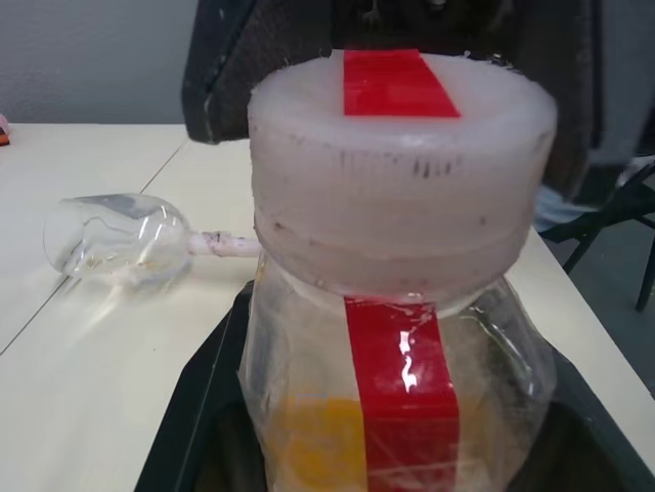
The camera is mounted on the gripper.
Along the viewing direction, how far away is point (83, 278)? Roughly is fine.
28 centimetres.

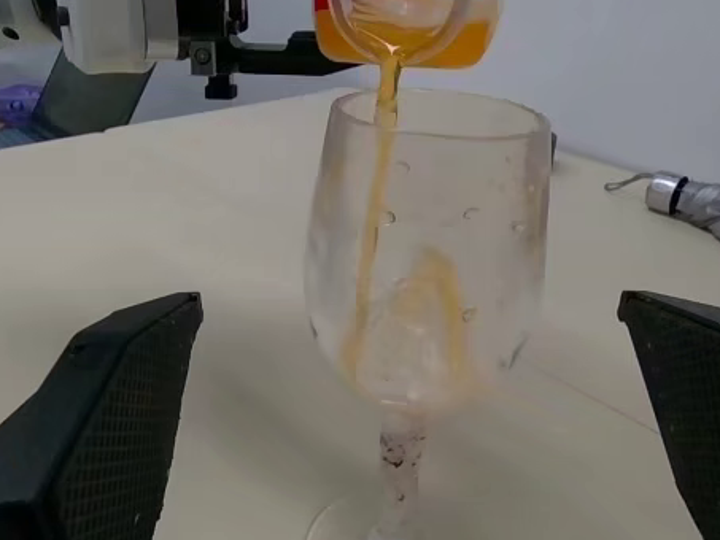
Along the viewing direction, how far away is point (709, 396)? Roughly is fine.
8 centimetres.

